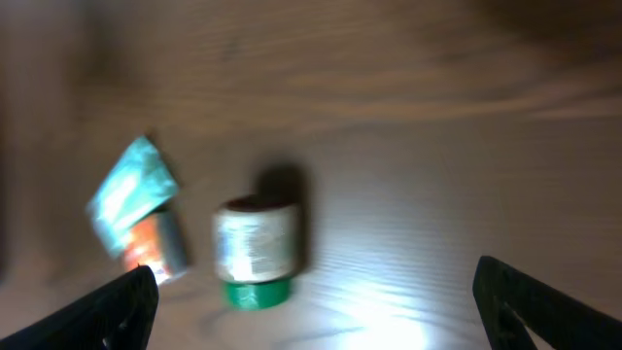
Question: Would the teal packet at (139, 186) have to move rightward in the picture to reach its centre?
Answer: yes

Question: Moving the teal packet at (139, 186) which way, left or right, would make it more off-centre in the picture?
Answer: left

